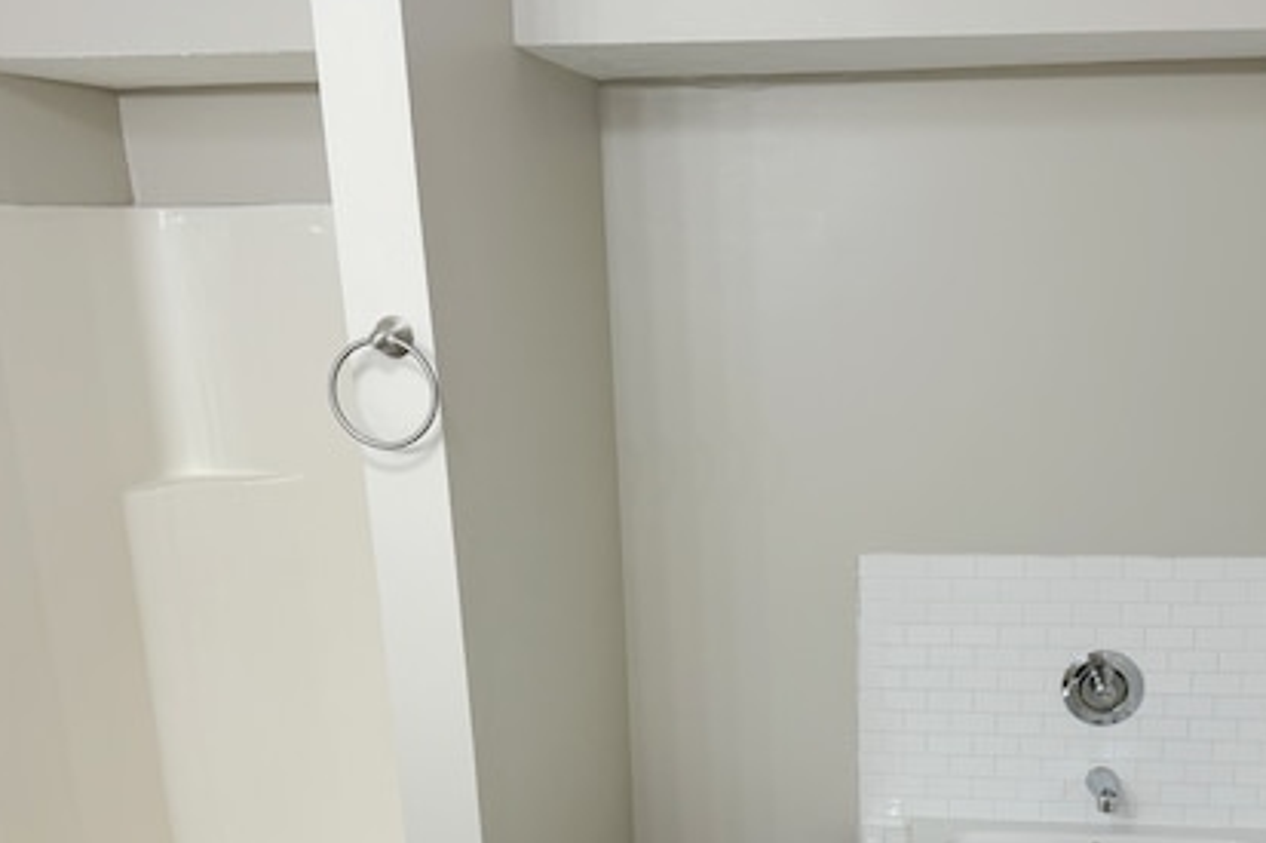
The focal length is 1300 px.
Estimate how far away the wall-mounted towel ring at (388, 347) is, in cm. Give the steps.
Edges: (390, 315), (390, 454)
True span ~ 17.3 cm
Span in the image = 454 - 315 = 139 px
Distance = focal length * true span / span in the image = 1300 * 17.3 / 139 = 161.8 cm
